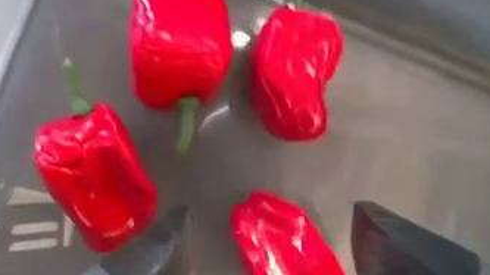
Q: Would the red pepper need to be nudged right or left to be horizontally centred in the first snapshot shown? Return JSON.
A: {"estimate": "right"}
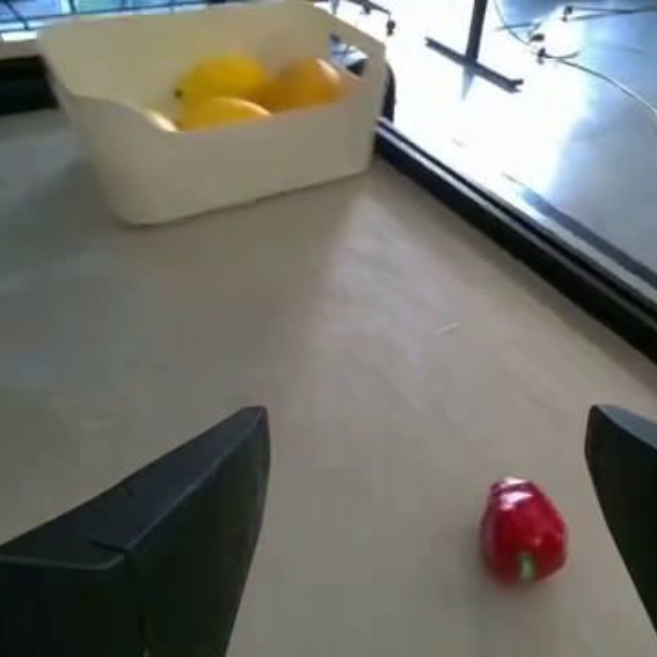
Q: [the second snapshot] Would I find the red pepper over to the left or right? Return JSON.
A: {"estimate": "right"}
